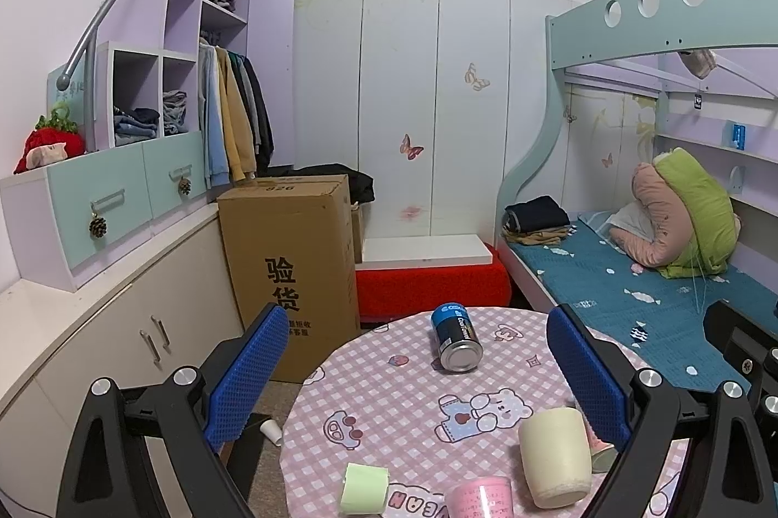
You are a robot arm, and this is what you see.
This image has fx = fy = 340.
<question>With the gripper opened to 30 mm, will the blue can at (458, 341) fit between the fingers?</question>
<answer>no</answer>
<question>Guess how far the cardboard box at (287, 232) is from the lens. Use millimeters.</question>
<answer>approx. 1060 mm</answer>
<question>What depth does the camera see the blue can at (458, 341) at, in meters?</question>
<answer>approx. 0.459 m</answer>
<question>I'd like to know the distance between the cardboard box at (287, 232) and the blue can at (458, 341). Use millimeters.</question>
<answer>approx. 785 mm</answer>
